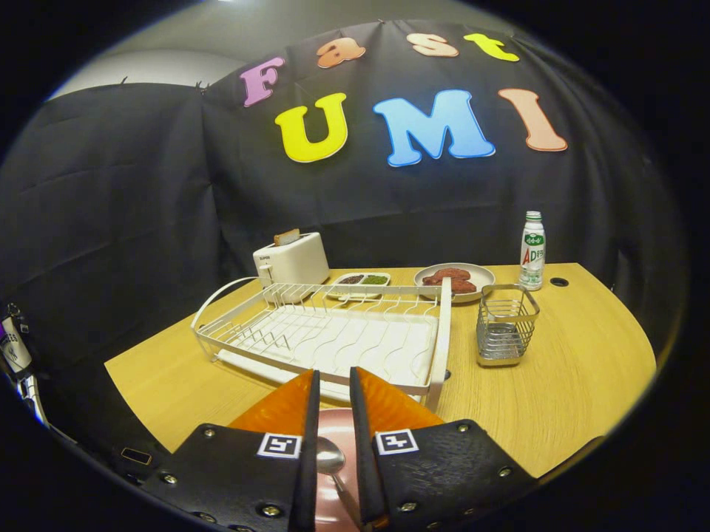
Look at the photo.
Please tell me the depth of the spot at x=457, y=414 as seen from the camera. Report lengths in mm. 206 mm
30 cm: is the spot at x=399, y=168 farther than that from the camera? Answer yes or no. yes
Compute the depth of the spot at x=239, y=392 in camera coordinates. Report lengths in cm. 28.1 cm
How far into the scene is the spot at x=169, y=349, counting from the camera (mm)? 411 mm
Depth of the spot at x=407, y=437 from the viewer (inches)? 2.4 in
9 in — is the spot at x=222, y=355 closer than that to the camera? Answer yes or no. no
